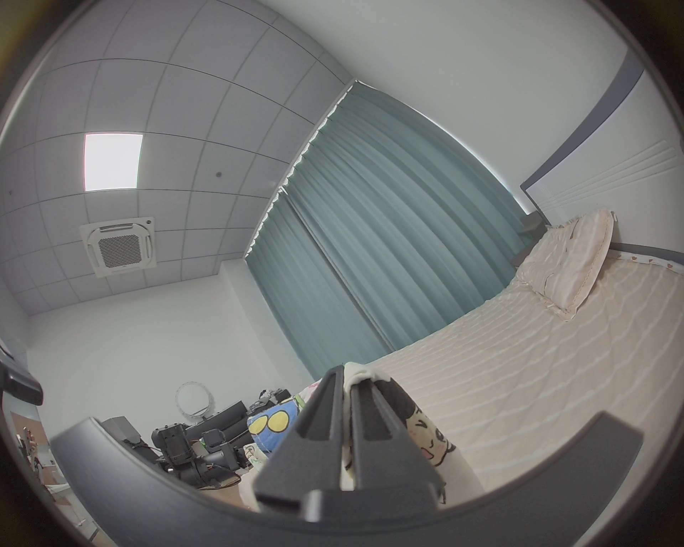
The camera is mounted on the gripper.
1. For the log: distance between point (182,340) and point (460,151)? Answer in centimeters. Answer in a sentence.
The direct distance between point (182,340) and point (460,151) works out to 400 centimetres.
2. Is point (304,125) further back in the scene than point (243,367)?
No
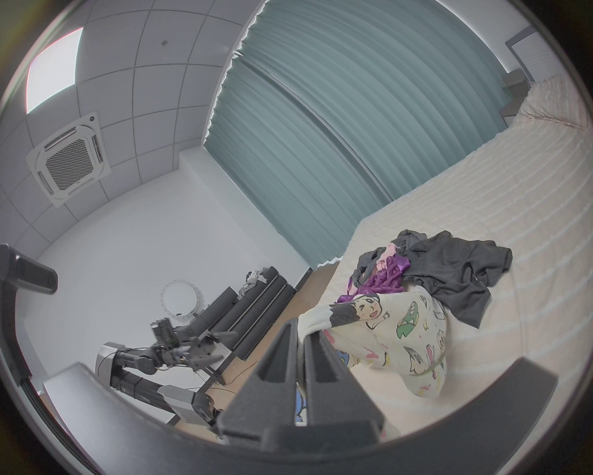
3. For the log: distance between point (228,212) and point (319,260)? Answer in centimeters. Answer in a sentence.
The direct distance between point (228,212) and point (319,260) works out to 152 centimetres.
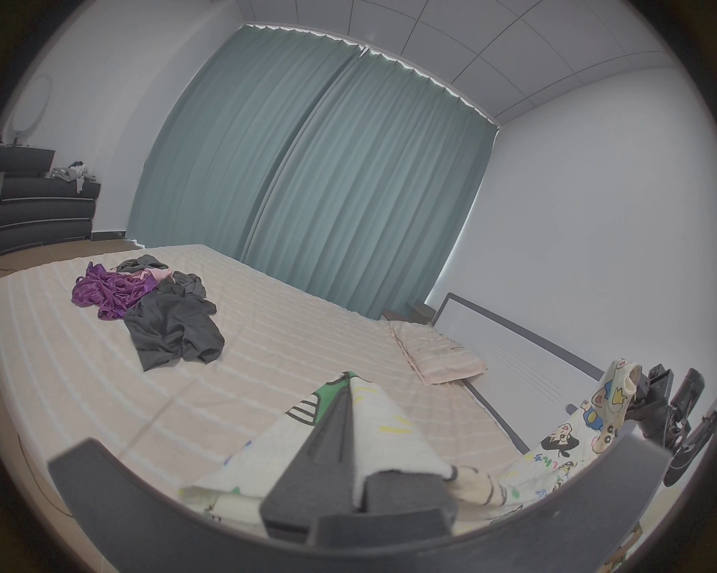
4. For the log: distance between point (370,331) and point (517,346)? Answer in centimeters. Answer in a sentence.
The direct distance between point (370,331) and point (517,346) works out to 85 centimetres.
